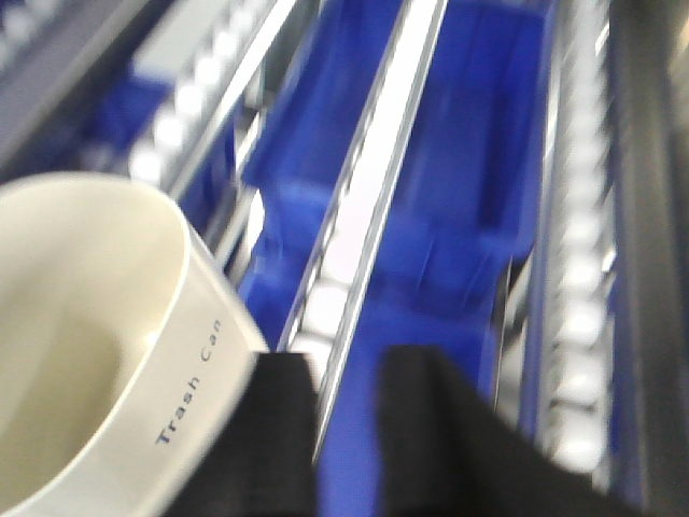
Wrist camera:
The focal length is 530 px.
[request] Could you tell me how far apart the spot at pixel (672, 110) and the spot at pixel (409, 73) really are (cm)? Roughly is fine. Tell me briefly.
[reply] The distance is about 21 cm.
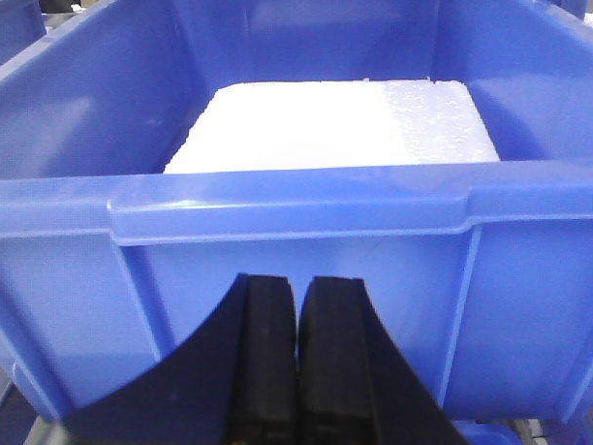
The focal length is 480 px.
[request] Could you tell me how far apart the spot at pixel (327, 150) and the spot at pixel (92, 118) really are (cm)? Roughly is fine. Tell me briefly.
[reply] The distance is about 17 cm.
